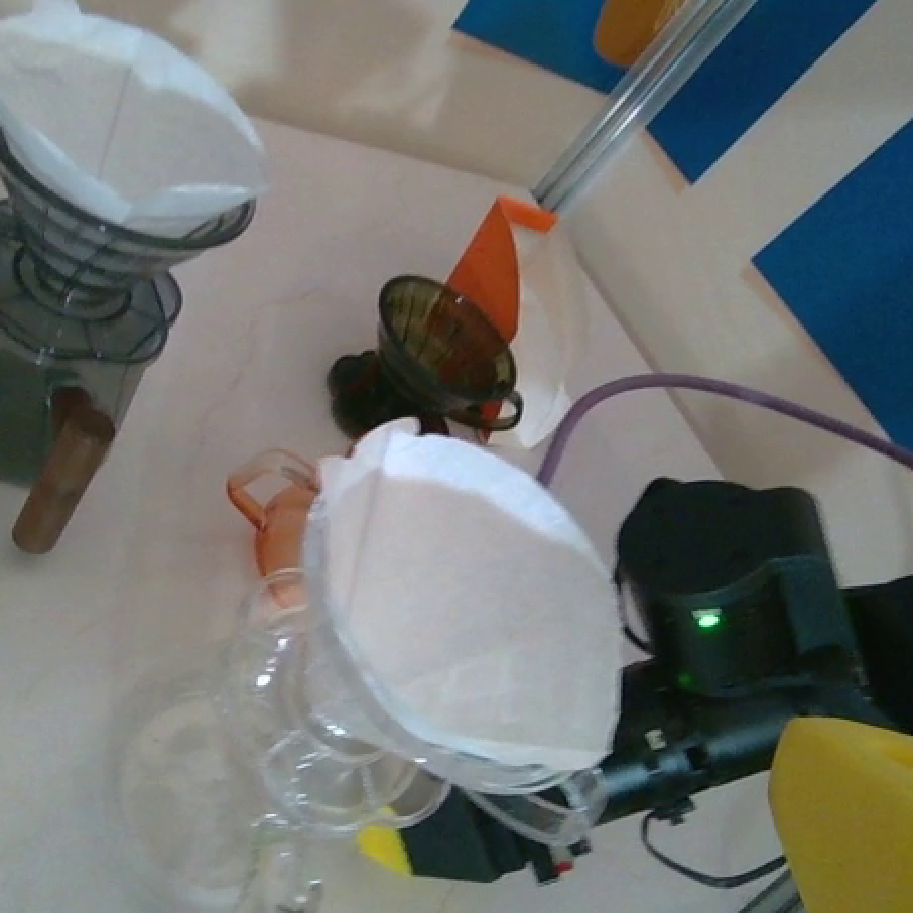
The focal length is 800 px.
As viewed by the camera, the gripper fingers sit, relative to the white paper coffee filter at (474, 585), on the left.
For it to be horizontally centred in the picture, the grey dripper at (89, 244) would have to travel to the right.
The answer for where the white paper coffee filter at (474, 585) is vertically in the image relative to the grey dripper at (89, 244) is down.
